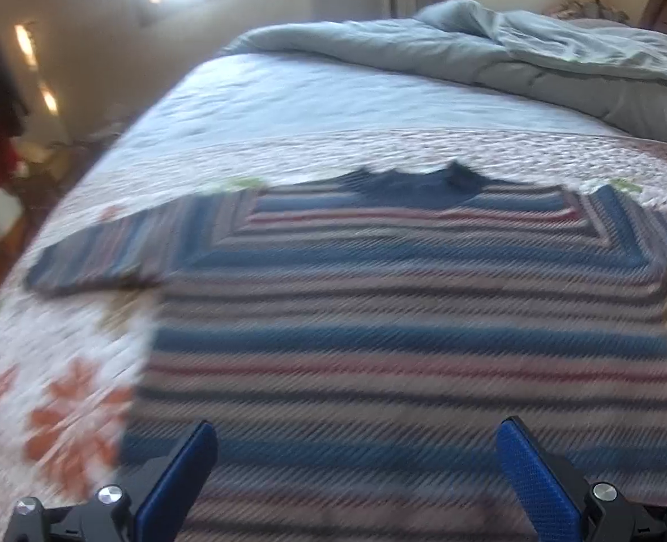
Which is nearest the camera out of the crumpled grey duvet located at <554, 65> and the striped knit sweater located at <402, 331>? Answer in a sentence.
It's the striped knit sweater.

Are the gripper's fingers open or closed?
The gripper is open, with its two fingers well apart.

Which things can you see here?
Striped sweater, floral quilt, pale rumpled duvet, bed, small lights, gripper fingers

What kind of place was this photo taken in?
It looks like a bedroom, with a bed filling most of the view.

